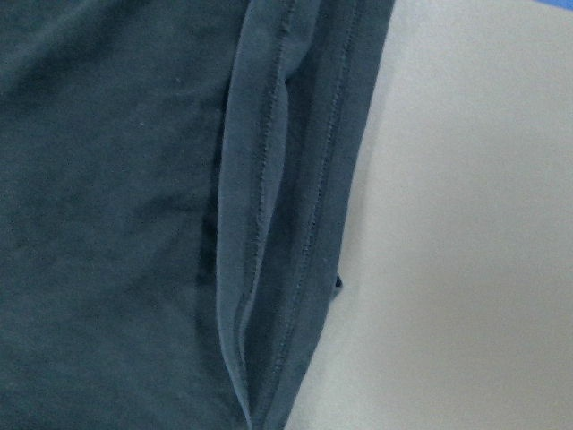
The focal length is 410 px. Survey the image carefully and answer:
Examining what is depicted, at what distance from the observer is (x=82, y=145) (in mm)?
209

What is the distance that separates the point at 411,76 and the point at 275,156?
90mm

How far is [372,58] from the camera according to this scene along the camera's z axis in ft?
0.71

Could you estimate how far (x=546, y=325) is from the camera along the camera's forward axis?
25.2cm

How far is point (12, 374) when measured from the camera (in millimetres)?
209

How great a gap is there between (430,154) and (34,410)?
0.836ft

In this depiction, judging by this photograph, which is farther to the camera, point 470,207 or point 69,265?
point 470,207

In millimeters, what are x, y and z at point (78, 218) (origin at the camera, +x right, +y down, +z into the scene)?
(-107, 2, 211)

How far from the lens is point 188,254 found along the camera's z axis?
0.21 meters

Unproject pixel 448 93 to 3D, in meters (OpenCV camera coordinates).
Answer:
(0.091, -0.068, 0.234)

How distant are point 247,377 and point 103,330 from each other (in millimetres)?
79

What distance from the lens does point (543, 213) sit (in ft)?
0.81

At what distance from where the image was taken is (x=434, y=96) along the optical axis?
23.3 centimetres

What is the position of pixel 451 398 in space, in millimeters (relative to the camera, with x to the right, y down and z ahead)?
(99, 111, 248)

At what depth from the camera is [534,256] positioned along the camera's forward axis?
24.8 cm

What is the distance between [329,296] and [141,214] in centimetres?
10.8

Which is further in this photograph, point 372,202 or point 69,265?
point 372,202

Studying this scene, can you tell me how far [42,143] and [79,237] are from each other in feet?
0.17

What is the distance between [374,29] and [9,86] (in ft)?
0.60

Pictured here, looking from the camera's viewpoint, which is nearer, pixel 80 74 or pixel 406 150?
pixel 80 74

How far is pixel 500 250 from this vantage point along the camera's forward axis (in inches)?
9.64
